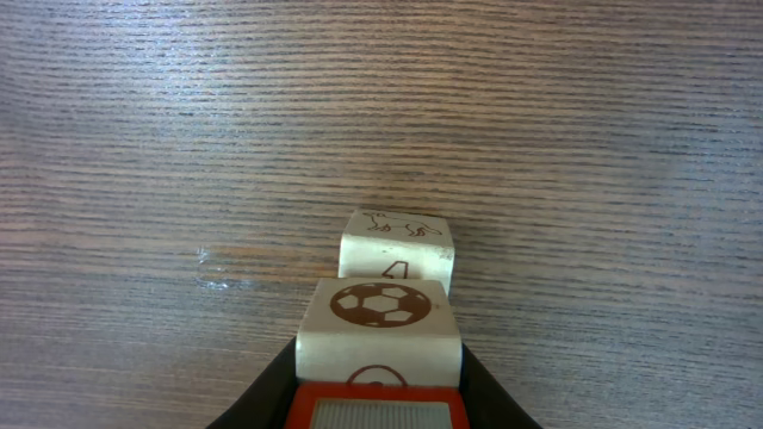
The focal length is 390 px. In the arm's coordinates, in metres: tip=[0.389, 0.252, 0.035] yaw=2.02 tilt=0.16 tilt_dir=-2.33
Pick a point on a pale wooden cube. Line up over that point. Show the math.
Pale wooden cube: pixel (377, 337)
Where the gripper would land: (385, 276)
Gap right in the image ≈ 0.002 m
Gap up in the image ≈ 0.017 m (measured in the arm's xy plane; from this camera angle, the point appears below the landing spot)
Image right, in the arm's axes = (cos(yaw), sin(yaw)) = (cos(2.02), sin(2.02)) = (-0.434, 0.901)
Image up, in the arm's axes = (-sin(yaw), cos(yaw)) = (-0.901, -0.434)
Move = gap right × image right + gap up × image up = 0.002 × (-0.434, 0.901) + 0.017 × (-0.901, -0.434) = (-0.016, -0.006) m
Target = tip + move = (0.389, 0.252) + (-0.016, -0.006) = (0.373, 0.246) m
Length of the move = √((-0.016)² + (-0.006)²) = 0.017 m
Lined up already (within 0.02 m)? 0.017 < 0.02, so yes
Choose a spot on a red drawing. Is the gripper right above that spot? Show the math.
Red drawing: pixel (385, 222)
Where the gripper would land: (385, 276)
Gap right in the image ≈ 0.001 m
Gap up in the image ≈ 0.025 m
Image right, in the arm's axes = (cos(yaw), sin(yaw)) = (cos(2.02), sin(2.02)) = (-0.434, 0.901)
Image up, in the arm's axes = (-sin(yaw), cos(yaw)) = (-0.901, -0.434)
Move = gap right × image right + gap up × image up = 0.001 × (-0.434, 0.901) + 0.025 × (-0.901, -0.434) = (-0.023, -0.010) m
Target = tip + move = (0.389, 0.252) + (-0.023, -0.010) = (0.366, 0.242) m
Length of the move = √((-0.023)² + (-0.010)²) = 0.025 m
Lined up (within 0.02 m)? 0.025 ≥ 0.02, so no
